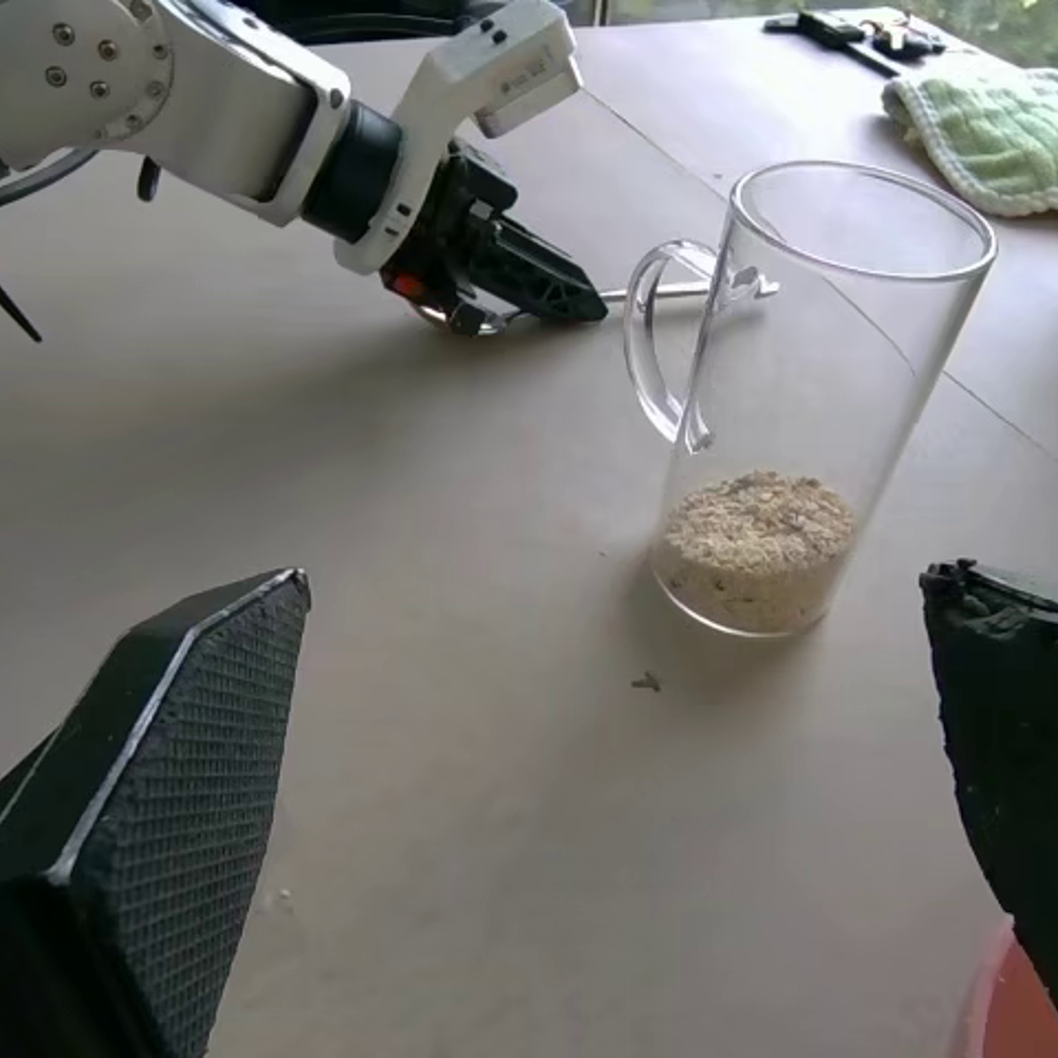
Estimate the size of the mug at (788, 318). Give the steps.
Real size ≈ 13.5 cm
Edge pixels: (661, 585), (862, 165)
Size in pixels = √((862 − 661)² + (585 − 165)²) = 466 px
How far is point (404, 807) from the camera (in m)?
0.229
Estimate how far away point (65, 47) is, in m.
0.247
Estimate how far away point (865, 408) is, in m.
0.217
